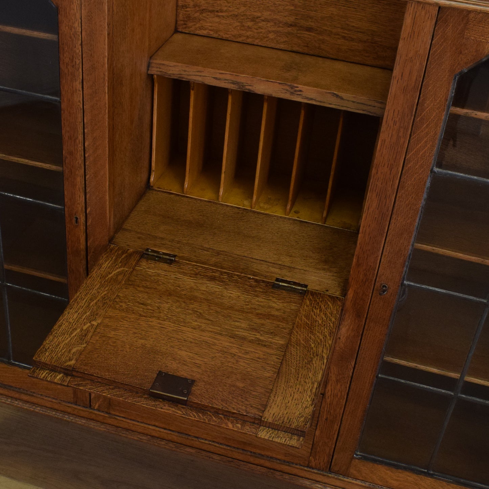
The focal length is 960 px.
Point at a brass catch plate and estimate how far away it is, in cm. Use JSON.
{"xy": [171, 387], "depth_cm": 147.0}
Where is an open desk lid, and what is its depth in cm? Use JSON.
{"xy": [198, 338], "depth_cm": 154.2}
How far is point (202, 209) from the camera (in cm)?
181.8
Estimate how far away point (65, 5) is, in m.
1.546
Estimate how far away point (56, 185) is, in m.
1.738
